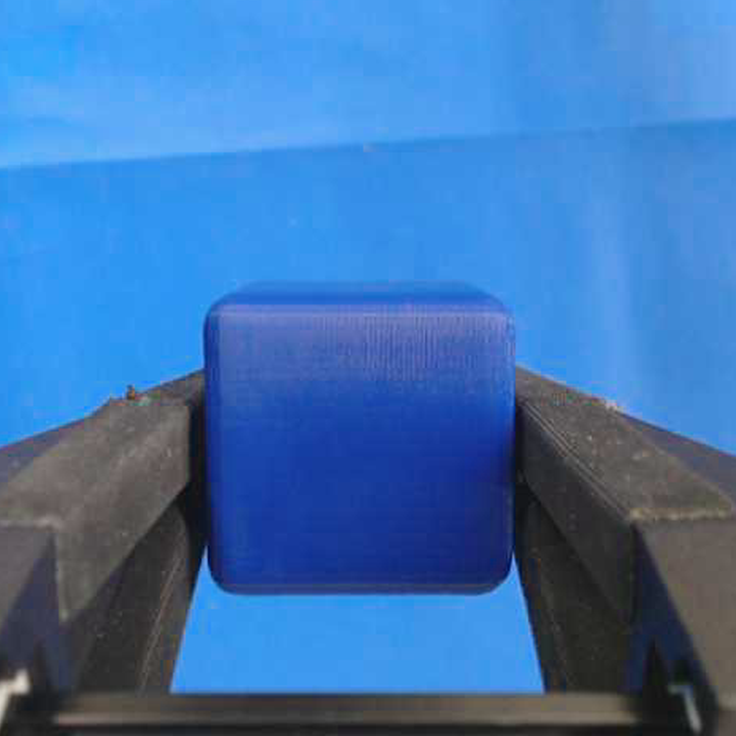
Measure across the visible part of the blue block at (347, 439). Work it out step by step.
Physical size ≈ 4.0 cm
Edges: (205, 439), (514, 439)
Size in pixels = 514 − 205 = 309 px
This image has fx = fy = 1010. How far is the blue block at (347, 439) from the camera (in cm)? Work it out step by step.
Depth = focal length × physical size / size in pixels = 1010 × 4.0 / 309 = 13.1 cm
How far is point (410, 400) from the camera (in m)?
0.13
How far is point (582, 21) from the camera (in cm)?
38.6
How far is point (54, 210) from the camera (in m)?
0.40
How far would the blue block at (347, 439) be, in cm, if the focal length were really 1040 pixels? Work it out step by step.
Depth = focal length × physical size / size in pixels = 1040 × 4.0 / 309 = 13.5 cm
